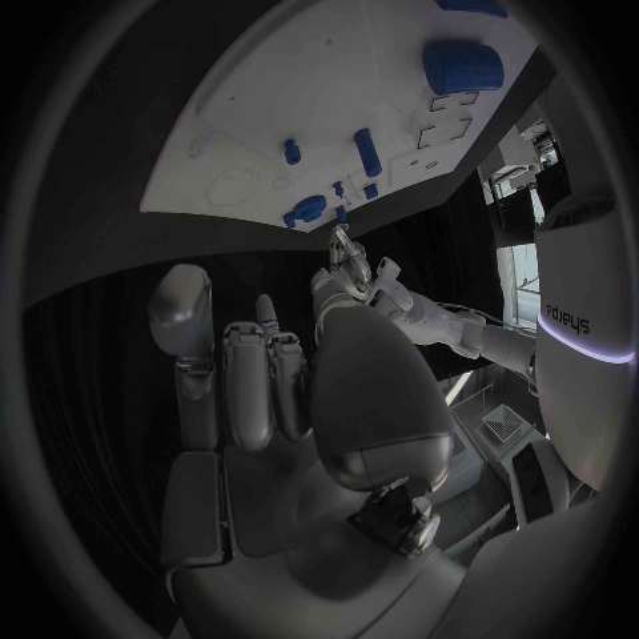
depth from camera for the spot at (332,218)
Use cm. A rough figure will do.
43 centimeters

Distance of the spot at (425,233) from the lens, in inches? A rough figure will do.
49 inches

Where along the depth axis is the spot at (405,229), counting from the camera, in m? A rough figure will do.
1.24 meters

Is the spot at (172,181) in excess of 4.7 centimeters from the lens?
yes

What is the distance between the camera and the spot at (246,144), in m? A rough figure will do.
0.11 meters

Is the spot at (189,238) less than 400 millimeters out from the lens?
yes

